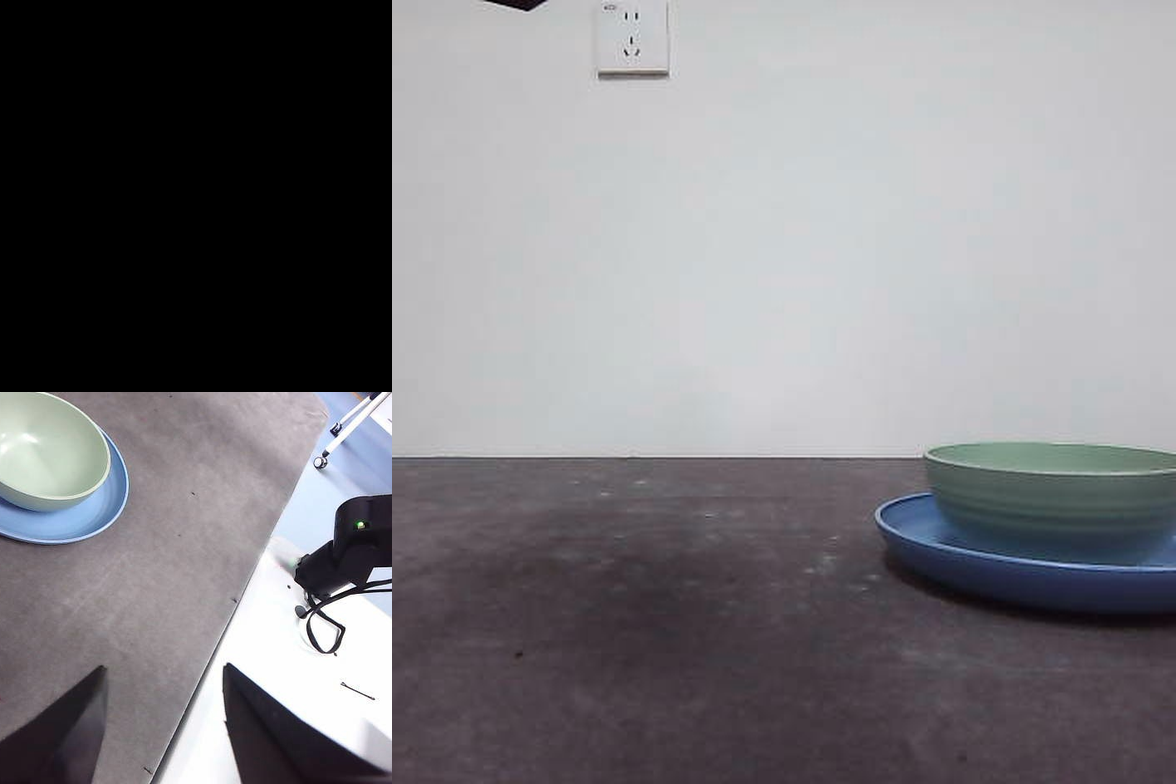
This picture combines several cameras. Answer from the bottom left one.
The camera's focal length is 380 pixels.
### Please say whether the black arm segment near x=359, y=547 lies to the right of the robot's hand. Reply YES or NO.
YES

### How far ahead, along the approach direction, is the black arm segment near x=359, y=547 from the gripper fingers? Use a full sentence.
In the gripper's forward direction, the gap from the tips to the black arm segment near x=359, y=547 measures 30 centimeters.

